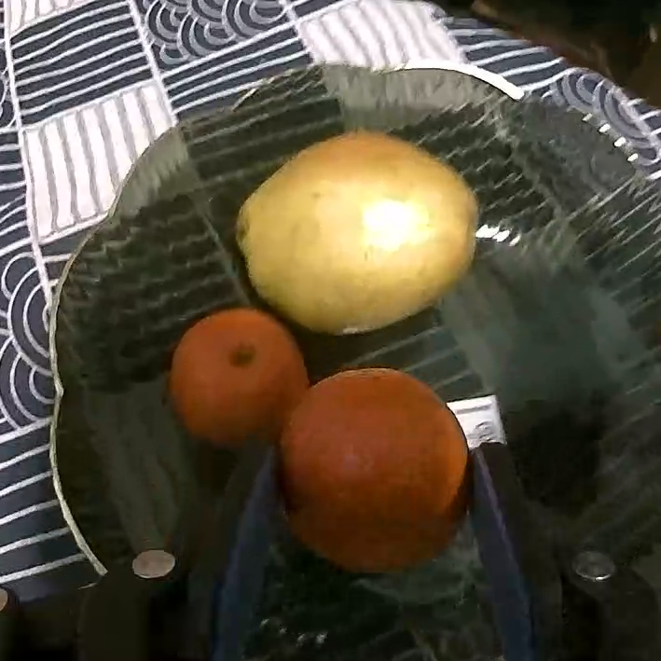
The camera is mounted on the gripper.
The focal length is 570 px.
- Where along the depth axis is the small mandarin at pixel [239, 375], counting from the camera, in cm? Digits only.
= 16.5
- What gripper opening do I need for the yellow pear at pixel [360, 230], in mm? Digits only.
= 80
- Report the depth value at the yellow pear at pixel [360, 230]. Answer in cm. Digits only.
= 17.5
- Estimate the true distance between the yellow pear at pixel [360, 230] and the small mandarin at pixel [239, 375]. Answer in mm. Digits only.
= 57
